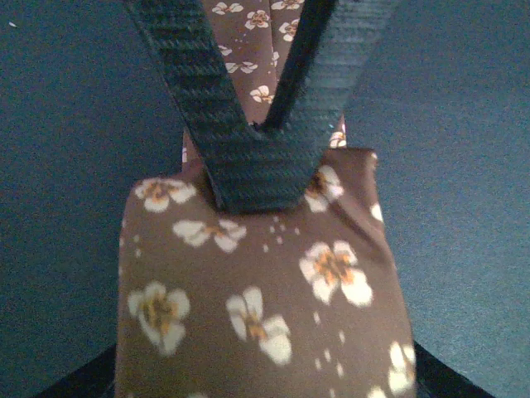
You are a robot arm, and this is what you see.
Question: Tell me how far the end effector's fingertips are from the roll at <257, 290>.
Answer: 44 millimeters.

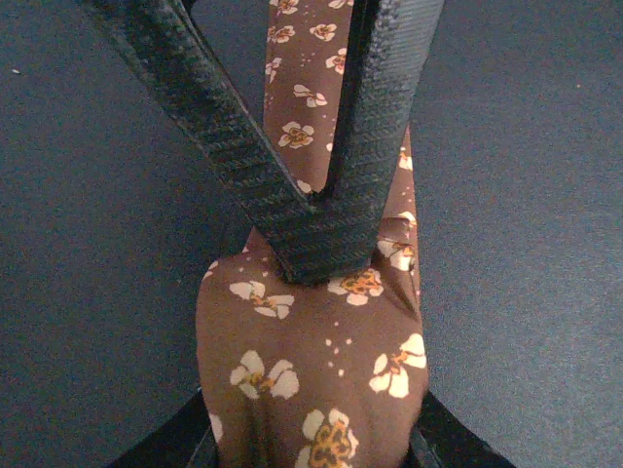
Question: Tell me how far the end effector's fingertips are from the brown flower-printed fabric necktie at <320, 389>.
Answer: 41 millimeters.

